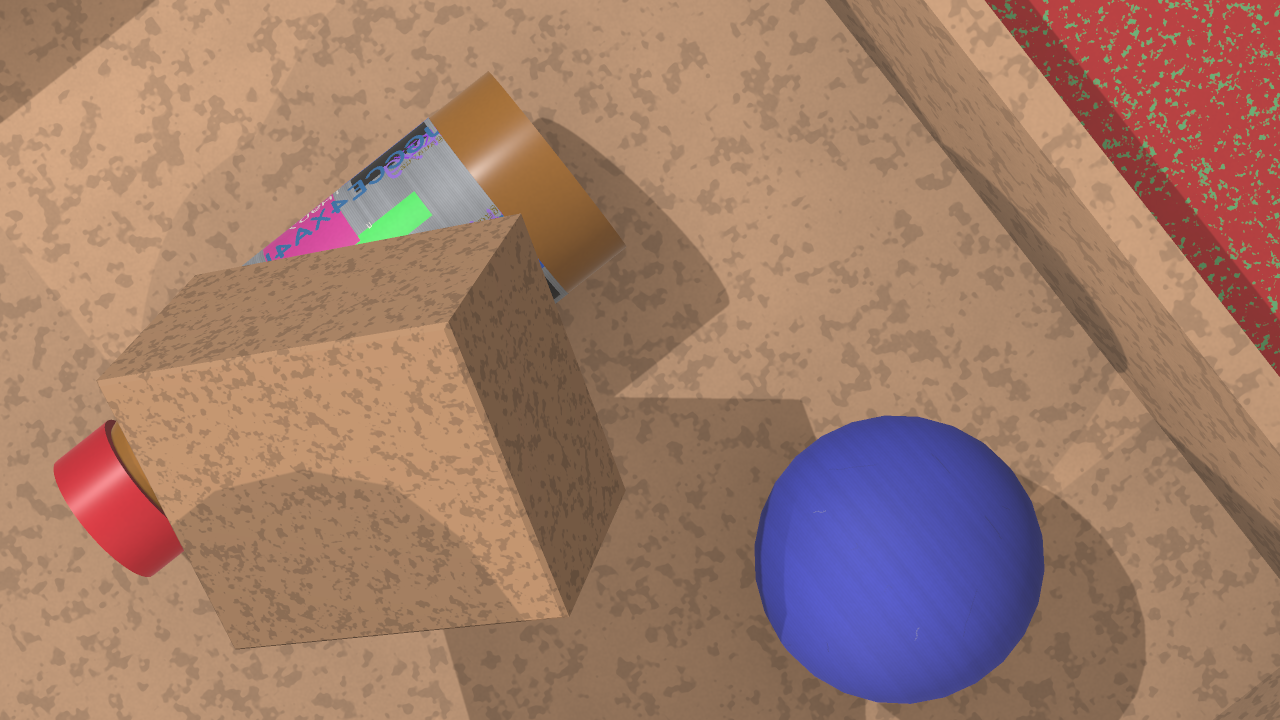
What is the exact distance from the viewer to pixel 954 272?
1.281 feet

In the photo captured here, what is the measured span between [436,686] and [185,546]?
90 mm

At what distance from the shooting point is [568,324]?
1.281 ft

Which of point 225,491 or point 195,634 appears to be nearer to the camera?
point 225,491

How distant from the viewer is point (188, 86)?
1.278 ft

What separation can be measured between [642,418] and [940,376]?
2.53 inches

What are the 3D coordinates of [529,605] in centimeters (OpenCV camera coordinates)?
(-1.8, 4.1, 30.6)

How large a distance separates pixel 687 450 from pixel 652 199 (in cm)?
5.4

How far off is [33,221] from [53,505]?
0.199ft

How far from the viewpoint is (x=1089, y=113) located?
1.288ft

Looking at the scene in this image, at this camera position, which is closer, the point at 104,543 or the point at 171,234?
the point at 104,543

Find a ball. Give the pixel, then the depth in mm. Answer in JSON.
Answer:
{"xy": [899, 559], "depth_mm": 336}

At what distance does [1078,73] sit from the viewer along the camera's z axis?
1.287 feet

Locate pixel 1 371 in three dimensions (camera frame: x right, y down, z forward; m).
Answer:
(-0.136, 0.002, 0.391)

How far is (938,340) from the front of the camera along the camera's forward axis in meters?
0.39

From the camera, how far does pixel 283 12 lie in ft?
1.28

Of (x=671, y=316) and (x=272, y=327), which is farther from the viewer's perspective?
(x=671, y=316)

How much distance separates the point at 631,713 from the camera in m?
0.39
